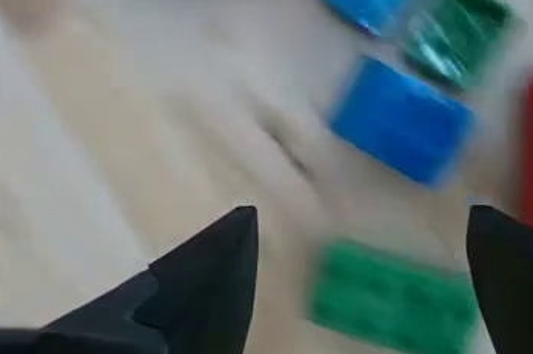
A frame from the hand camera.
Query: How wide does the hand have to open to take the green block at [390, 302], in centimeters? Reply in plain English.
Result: The real-world width of the green block at [390, 302] is close to 3.2 cm.
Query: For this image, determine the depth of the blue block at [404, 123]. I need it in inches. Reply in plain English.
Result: In camera coordinates, the blue block at [404, 123] has a depth of 7.1 in.
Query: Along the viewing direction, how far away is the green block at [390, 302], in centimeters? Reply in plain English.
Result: Measured from the camera, the green block at [390, 302] is 18.4 cm away.
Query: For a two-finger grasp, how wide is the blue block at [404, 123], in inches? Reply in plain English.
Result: The blue block at [404, 123] has a width of 1.2 in.
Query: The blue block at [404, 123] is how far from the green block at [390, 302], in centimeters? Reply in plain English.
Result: The vector from the green block at [390, 302] to the blue block at [404, 123] has a length of 6.6 cm.
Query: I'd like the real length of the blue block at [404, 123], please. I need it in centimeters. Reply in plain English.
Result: At its longest, the blue block at [404, 123] measures roughly 4.5 cm.
